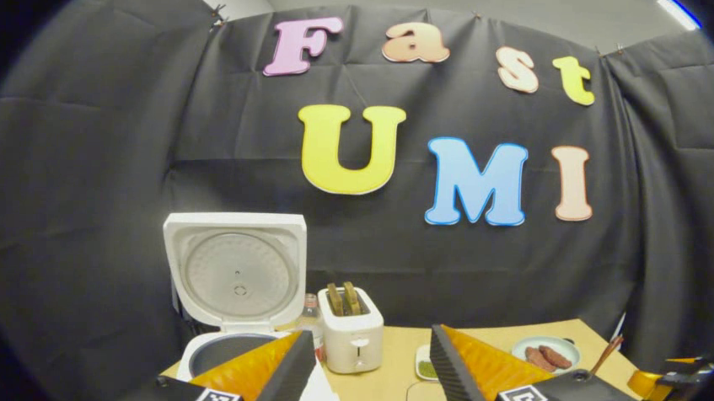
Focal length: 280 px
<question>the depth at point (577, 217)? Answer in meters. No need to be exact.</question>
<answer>0.76 m.</answer>
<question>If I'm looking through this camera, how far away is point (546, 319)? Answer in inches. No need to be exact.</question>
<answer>31 in.</answer>
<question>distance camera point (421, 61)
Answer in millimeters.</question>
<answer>871 mm.</answer>
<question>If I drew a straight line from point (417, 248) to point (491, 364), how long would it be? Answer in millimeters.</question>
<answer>784 mm.</answer>
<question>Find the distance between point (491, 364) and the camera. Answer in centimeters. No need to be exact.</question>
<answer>9 cm.</answer>
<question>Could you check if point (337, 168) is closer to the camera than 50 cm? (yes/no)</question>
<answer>No.</answer>
